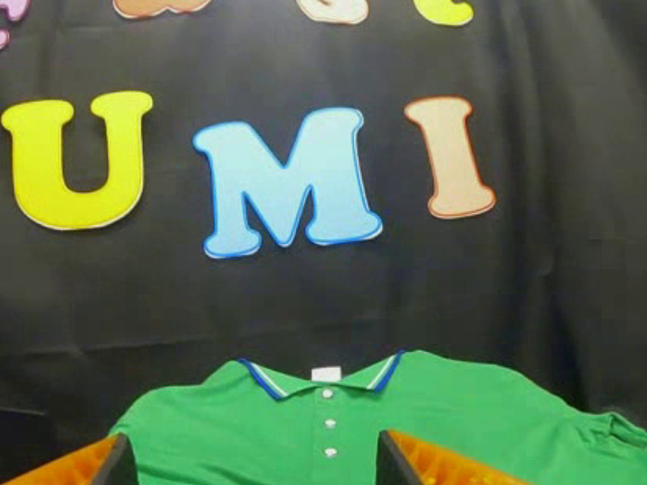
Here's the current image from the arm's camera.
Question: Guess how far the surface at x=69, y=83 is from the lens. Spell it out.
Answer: ninety-five centimetres

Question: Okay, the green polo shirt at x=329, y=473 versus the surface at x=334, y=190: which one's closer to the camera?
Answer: the green polo shirt at x=329, y=473

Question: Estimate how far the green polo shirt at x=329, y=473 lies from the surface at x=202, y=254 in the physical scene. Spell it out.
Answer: seventy-four centimetres

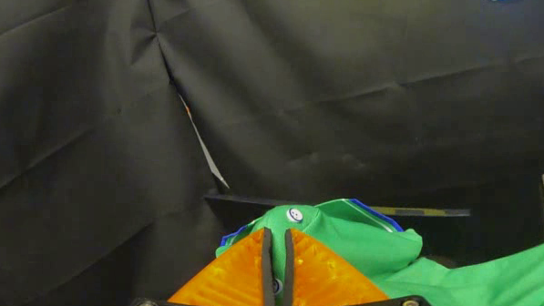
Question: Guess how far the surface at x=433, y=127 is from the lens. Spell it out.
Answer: seventy centimetres

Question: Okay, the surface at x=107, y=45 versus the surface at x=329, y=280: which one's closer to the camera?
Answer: the surface at x=329, y=280

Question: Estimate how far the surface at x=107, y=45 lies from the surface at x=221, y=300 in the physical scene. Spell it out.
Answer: eighty-three centimetres

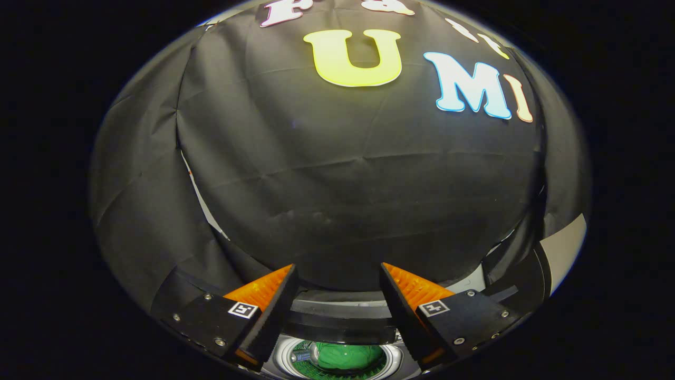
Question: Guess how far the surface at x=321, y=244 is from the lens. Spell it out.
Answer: sixty-four centimetres

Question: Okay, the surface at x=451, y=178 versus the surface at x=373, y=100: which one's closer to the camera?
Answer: the surface at x=373, y=100

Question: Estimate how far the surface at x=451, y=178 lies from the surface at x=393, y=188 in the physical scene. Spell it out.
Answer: twenty-four centimetres

